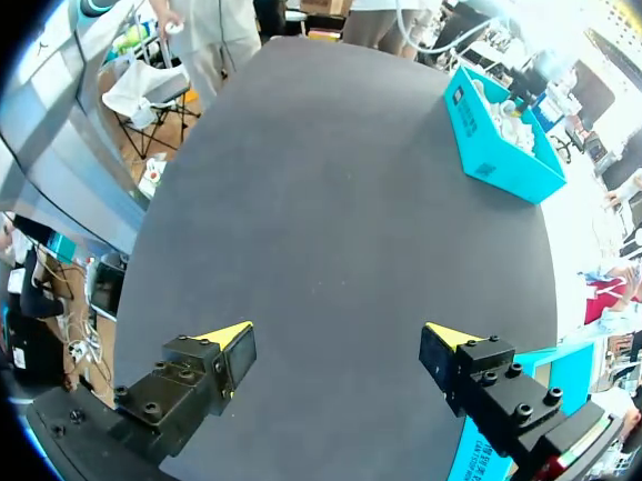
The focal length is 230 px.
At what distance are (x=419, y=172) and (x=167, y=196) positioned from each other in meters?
0.510

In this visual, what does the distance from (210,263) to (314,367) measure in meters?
0.223

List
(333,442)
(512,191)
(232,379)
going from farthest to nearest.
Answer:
1. (512,191)
2. (333,442)
3. (232,379)

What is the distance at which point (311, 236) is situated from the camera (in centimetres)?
37.2

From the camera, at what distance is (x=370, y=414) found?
0.276 metres

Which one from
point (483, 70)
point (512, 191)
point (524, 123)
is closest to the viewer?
point (512, 191)

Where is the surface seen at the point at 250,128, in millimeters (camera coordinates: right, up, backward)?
(-156, 241, -449)

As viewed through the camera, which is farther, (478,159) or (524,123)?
(524,123)

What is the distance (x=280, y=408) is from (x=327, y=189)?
0.365m

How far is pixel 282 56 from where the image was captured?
1.936 feet

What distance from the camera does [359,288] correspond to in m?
0.348

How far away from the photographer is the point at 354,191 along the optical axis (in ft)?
1.341

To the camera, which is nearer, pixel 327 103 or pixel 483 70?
pixel 327 103

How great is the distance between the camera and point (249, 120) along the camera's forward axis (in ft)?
1.503

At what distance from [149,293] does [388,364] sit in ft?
1.326

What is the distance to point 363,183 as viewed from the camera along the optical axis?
417 mm

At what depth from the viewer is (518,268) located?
0.384 metres

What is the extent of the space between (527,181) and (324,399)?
2.117ft

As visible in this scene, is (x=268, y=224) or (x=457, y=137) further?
(x=457, y=137)

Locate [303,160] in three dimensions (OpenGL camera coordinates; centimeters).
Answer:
(-3.4, 15.1, -42.6)

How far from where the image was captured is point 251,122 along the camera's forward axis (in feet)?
1.496

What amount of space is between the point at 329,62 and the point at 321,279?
667mm

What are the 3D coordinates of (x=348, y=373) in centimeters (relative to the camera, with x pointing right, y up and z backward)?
(3.7, -19.4, -30.0)
